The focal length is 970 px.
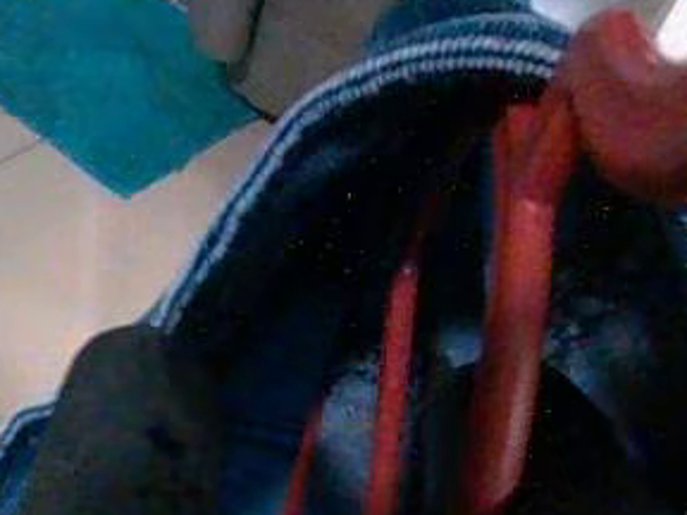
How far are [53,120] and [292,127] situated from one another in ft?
3.778

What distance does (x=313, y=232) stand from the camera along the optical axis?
0.105 metres

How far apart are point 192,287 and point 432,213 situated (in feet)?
0.088

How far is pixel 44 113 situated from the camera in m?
1.180

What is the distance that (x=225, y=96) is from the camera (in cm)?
126.0

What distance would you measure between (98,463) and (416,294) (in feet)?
0.168

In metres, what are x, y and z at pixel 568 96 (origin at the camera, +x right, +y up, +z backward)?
(0.015, 0.011, -0.067)

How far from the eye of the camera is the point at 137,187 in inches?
44.60

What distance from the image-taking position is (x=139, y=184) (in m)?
1.136

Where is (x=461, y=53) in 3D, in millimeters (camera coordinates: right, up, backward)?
(10, 17, -82)

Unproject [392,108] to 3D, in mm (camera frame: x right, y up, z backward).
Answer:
(4, 14, -90)

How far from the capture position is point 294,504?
0.118 meters

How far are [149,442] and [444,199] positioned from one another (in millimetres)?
44

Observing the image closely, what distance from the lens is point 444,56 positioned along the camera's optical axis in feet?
0.274

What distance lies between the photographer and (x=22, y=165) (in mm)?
1119

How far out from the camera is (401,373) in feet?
0.354
